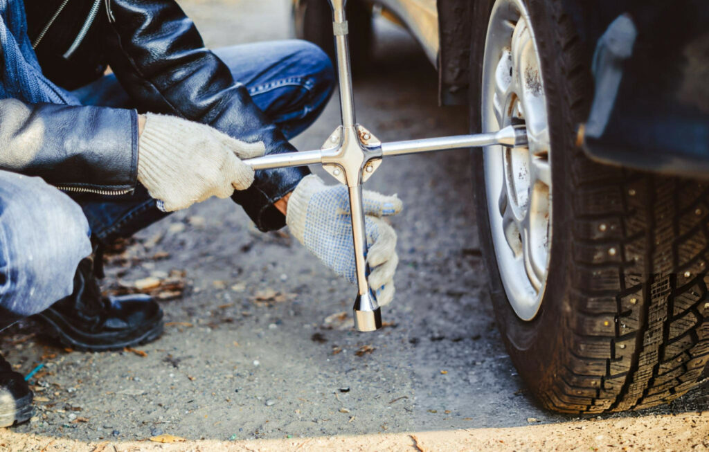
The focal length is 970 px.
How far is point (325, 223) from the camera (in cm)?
128.7
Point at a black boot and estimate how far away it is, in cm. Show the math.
Location: (101, 317)
Opposite edges: (37, 313), (163, 325)
Size in the image = √((163 − 37)² + (325 − 313)²) = 127 px
Physical size ≈ 18.5 cm
Distance = focal length × physical size / size in the image = 970 × 18.5 / 127 = 141.3 cm
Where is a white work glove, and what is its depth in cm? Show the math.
Location: (335, 231)
Opposite edges: (294, 190), (395, 270)
Size in the image = √((395 − 294)² + (270 − 190)²) = 129 px
Physical size ≈ 17.0 cm
Distance = focal length × physical size / size in the image = 970 × 17.0 / 129 = 127.8 cm
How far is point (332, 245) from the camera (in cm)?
129.4
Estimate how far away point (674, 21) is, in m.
0.91
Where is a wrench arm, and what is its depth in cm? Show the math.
Location: (401, 149)
Opposite edges: (244, 161), (525, 136)
Size in the image = √((525 − 244)² + (161 − 136)²) = 282 px
Physical size ≈ 34.3 cm
Distance = focal length × physical size / size in the image = 970 × 34.3 / 282 = 118.0 cm
